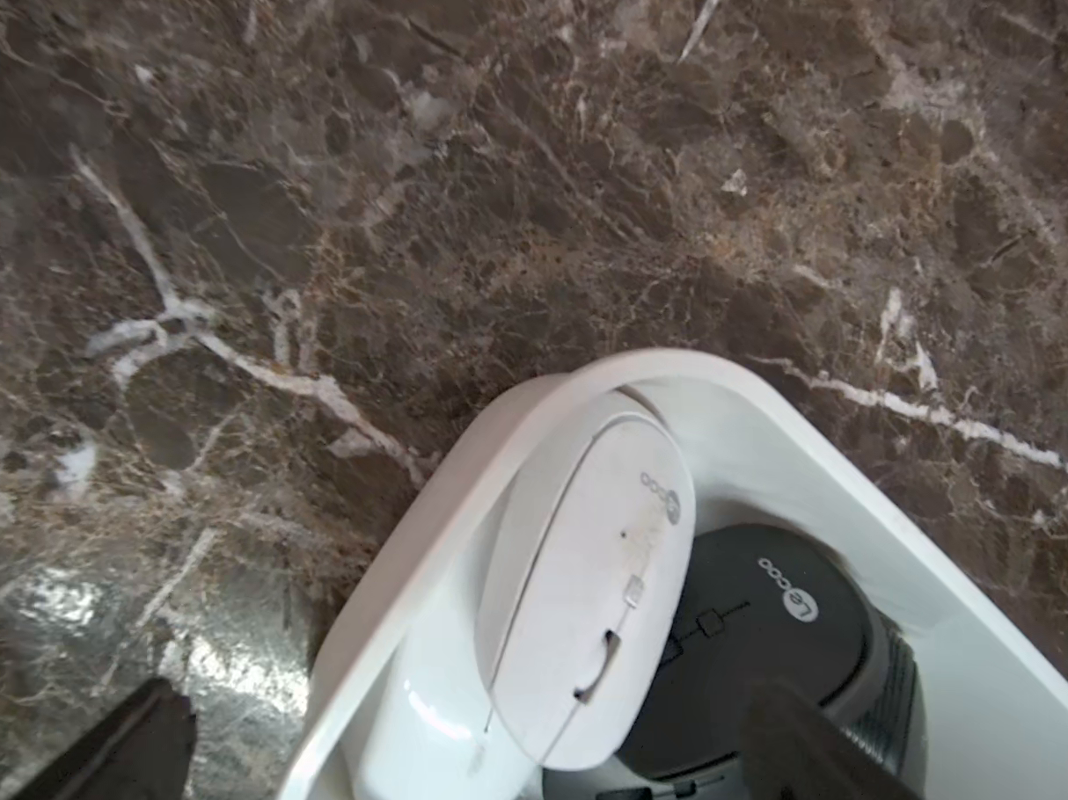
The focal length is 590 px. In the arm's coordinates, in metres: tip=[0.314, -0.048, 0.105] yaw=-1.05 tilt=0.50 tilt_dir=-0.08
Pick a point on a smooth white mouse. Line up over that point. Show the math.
Smooth white mouse: at (599, 515)
Where the gripper would land: (377, 530)
Error right in the image ≈ 0.045 m
Error up in the image ≈ 0.016 m
Image right, in the arm's axes = (cos(yaw), sin(yaw)) = (cos(-1.05), sin(-1.05)) = (0.498, -0.867)
Image up, in the arm's axes = (-sin(yaw), cos(yaw)) = (0.867, 0.498)
Move = error right × image right + error up × image up = 0.045 × (0.498, -0.867) + 0.016 × (0.867, 0.498) = (0.036, -0.031) m
New position = tip + move = (0.314, -0.048) + (0.036, -0.031) = (0.350, -0.079) m
Distance to move = √(0.036² + (-0.031)²) = 0.048 m
Lined up to begin with (within 0.02 m)? 0.048 ≥ 0.02, so no
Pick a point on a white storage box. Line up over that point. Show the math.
White storage box: at (1015, 745)
Where the gripper would land: (377, 530)
Error right in the image ≈ 0.194 m
Error up in the image ≈ -0.066 m
Image right, in the arm's axes = (cos(yaw), sin(yaw)) = (cos(-1.05), sin(-1.05)) = (0.498, -0.867)
Image up, in the arm's axes = (-sin(yaw), cos(yaw)) = (0.867, 0.498)
Move = error right × image right + error up × image up = 0.194 × (0.498, -0.867) + (-0.066) × (0.867, 0.498) = (0.039, -0.201) m
New position = tip + move = (0.314, -0.048) + (0.039, -0.201) = (0.353, -0.249) m
Distance to move = √(0.039² + (-0.201)²) = 0.205 m
Lined up to begin with (within 0.02 m)? 0.205 ≥ 0.02, so no
